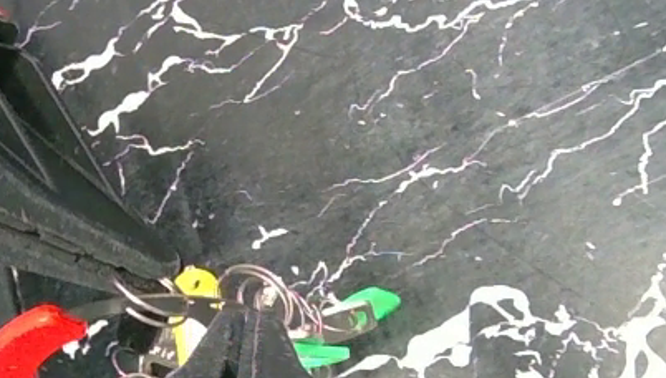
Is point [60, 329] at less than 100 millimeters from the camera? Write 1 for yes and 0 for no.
0
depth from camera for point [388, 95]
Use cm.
29.7 centimeters
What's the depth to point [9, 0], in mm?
390 millimeters
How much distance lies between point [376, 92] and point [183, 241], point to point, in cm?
10.5 centimeters
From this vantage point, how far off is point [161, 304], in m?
0.190 meters
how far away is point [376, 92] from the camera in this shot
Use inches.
11.8 inches
